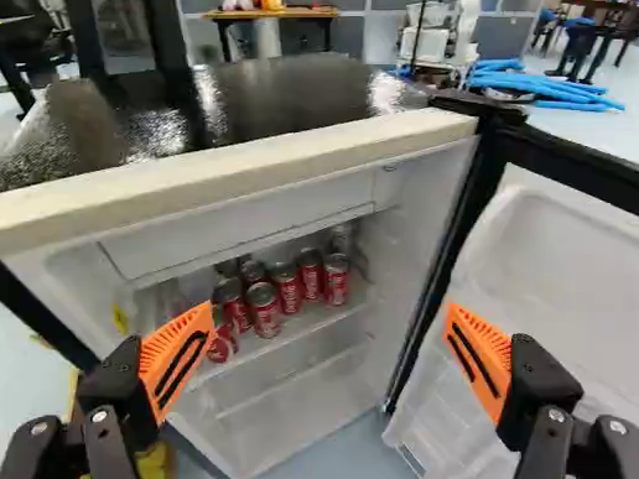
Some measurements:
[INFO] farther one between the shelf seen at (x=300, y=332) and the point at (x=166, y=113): The shelf seen at (x=300, y=332)
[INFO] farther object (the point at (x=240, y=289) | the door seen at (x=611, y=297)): The point at (x=240, y=289)
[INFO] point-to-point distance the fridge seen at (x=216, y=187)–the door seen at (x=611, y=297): 13.7 inches
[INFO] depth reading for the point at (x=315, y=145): 9.9 inches
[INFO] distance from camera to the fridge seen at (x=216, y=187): 8.6 inches
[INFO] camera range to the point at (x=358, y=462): 27.6 inches
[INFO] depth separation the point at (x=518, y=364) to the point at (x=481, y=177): 8.4 inches
